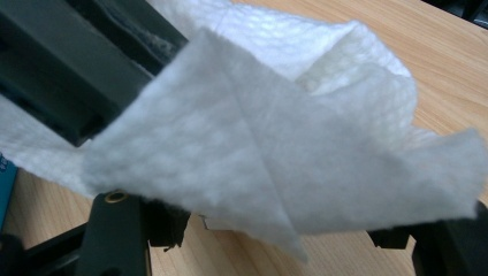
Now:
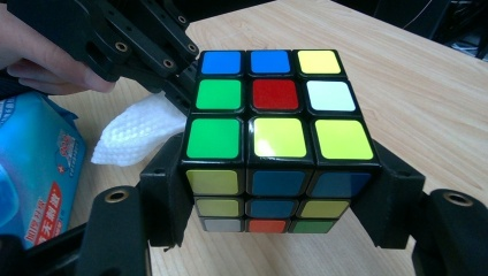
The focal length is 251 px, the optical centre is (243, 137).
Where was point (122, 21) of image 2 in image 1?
moved
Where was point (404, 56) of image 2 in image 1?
[404, 23]
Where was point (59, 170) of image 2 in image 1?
out of view
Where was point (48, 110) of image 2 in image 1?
out of view
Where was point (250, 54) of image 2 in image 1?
moved
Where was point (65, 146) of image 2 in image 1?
out of view
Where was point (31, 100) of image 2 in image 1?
out of view
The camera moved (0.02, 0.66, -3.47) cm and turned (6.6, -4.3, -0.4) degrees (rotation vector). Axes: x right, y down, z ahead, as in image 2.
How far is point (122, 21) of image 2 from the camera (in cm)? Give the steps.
Same point in image 1: it moved, so can't triangulate
Depth by eye ≈ 11.7 cm
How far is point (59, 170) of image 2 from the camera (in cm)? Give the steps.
Same point in image 1: out of view, so can't triangulate
Depth by eye ≈ 17.4 cm
